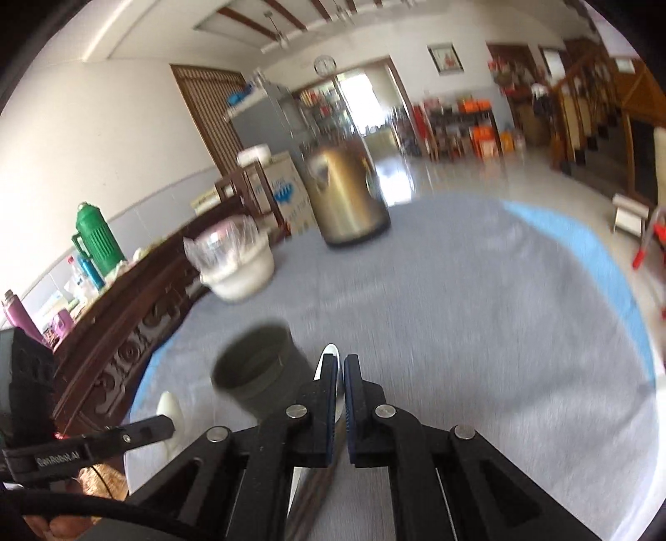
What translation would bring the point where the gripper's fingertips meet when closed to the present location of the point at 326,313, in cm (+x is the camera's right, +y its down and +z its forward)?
(-1.6, -0.7, 24.7)

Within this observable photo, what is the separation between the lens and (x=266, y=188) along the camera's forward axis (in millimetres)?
1510

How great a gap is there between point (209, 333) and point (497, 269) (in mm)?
523

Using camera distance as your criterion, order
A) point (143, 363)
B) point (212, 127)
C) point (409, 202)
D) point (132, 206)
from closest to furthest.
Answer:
point (143, 363) < point (409, 202) < point (132, 206) < point (212, 127)

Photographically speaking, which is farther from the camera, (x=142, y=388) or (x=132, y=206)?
(x=132, y=206)

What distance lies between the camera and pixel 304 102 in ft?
11.671

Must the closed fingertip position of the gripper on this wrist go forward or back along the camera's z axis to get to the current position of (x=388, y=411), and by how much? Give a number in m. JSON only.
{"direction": "back", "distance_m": 0.053}

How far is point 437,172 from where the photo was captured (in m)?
2.924

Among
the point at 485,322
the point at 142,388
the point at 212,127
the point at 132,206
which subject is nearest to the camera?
the point at 485,322

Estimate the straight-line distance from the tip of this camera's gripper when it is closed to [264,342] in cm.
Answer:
11.3

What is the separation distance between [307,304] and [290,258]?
0.738 feet

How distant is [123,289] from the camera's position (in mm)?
449

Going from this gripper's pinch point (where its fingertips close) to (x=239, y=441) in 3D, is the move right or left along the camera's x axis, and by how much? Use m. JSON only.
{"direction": "left", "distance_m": 0.031}

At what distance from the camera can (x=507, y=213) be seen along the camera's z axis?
0.399 meters

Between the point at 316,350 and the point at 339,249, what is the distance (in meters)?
0.279

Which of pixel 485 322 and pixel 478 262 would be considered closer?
pixel 485 322

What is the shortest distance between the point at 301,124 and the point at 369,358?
11.264ft

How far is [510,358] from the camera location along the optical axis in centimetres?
20.0

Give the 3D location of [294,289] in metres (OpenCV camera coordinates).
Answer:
(-0.079, -0.008, 0.477)

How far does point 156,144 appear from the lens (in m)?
1.453

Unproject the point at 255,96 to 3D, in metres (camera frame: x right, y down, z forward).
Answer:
(-0.922, -2.232, 2.142)

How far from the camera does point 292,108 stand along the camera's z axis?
260.8 centimetres

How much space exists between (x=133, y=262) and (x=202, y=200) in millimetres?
1364

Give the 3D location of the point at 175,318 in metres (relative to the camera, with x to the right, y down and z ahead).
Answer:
(-0.435, 0.066, 0.587)

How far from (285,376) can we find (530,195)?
7.822 feet

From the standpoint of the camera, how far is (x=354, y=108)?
3.749m

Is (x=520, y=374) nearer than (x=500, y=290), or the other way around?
(x=520, y=374)
